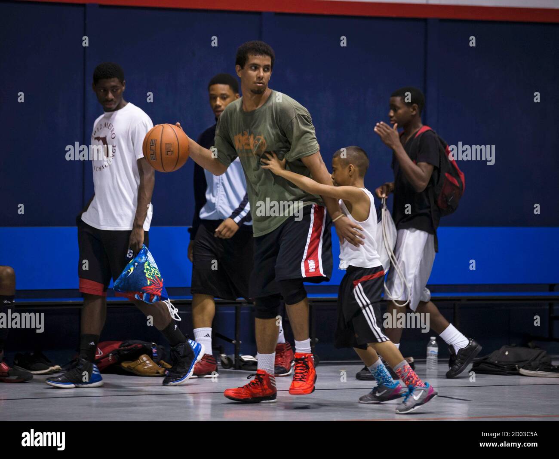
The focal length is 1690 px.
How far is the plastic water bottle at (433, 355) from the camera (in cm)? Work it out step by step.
Edges: (433, 336), (431, 370)
True span across the view ≈ 27.8 cm
Apparent span = √((433 - 431)² + (370 - 336)²) = 34 px
Distance = focal length · true span / apparent span = 1690 · 27.8 / 34 = 1381.8 cm
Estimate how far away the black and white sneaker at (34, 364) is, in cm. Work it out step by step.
Edges: (14, 365), (59, 365)
True span across the view ≈ 32.3 cm
Apparent span = 59 - 14 = 45 px
Distance = focal length · true span / apparent span = 1690 · 32.3 / 45 = 1213.0 cm
